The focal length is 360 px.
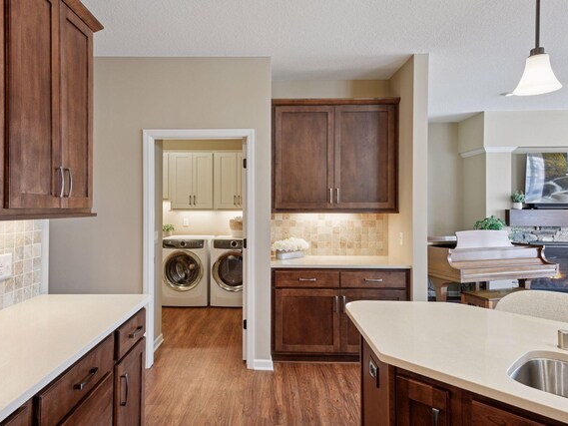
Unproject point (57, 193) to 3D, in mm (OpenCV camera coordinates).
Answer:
(-954, -84, 1543)

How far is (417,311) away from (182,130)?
232 centimetres

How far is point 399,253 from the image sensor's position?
10.8 ft

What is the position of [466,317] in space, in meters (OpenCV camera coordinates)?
(0.79, 0.46, 1.57)

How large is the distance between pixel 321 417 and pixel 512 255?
8.63ft

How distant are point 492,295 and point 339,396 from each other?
1.93 m

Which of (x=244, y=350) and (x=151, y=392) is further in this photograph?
(x=244, y=350)

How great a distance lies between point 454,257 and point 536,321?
2.01 m

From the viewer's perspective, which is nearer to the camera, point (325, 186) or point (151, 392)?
point (151, 392)

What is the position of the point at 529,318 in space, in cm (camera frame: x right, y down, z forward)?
(106, 46, 155)

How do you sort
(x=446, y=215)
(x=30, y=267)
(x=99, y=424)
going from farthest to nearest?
(x=446, y=215) > (x=30, y=267) > (x=99, y=424)

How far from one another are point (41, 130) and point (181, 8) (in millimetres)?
1402

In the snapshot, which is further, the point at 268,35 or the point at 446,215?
the point at 446,215

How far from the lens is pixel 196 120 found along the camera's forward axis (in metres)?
3.07

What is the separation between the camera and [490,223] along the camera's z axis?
4504 millimetres

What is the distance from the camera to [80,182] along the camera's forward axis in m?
1.75

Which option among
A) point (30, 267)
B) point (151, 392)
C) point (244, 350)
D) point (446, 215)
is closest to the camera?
point (30, 267)

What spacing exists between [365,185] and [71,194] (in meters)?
2.43

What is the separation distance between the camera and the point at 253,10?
2378 mm

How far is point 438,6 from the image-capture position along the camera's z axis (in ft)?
7.58

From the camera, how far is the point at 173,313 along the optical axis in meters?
4.54

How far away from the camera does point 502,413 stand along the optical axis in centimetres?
96

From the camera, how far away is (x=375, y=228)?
3.70 metres
